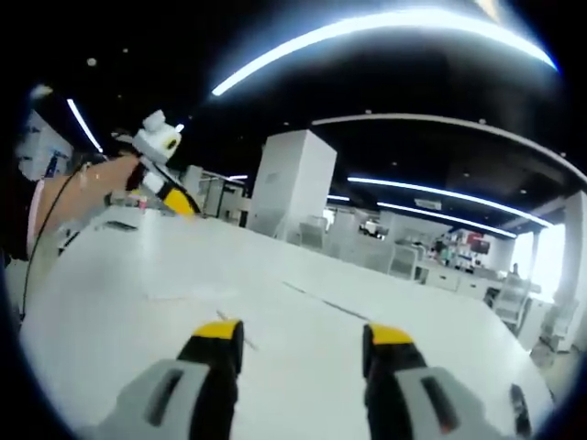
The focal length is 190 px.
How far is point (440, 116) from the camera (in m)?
1.62
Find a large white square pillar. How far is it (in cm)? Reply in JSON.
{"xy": [296, 169], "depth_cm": 276.1}
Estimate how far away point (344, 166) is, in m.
4.20
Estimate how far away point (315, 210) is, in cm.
316.9
